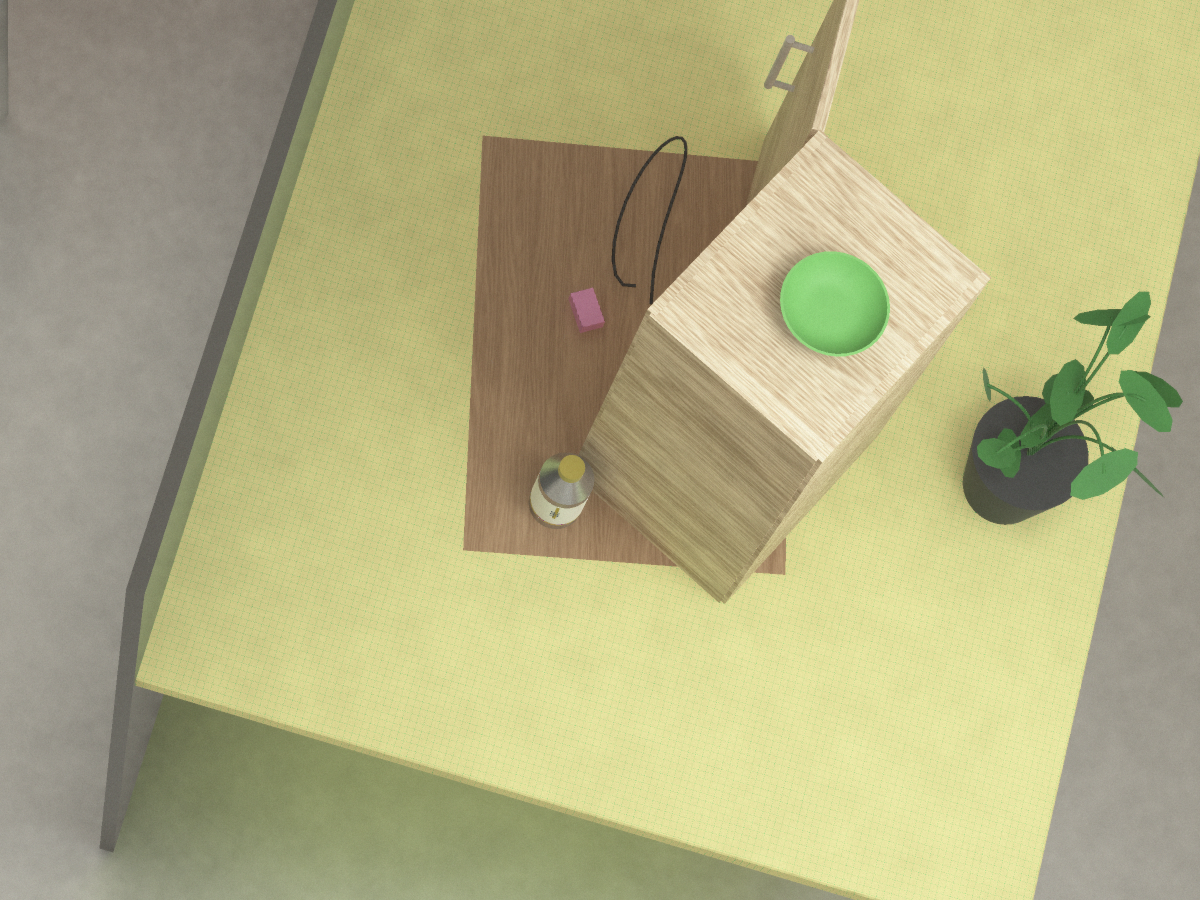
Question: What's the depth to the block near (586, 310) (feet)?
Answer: ~14.1 ft

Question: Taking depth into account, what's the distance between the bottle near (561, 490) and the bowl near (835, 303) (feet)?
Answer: ~1.6 ft

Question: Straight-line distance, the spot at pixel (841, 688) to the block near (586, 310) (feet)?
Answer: ~1.8 ft

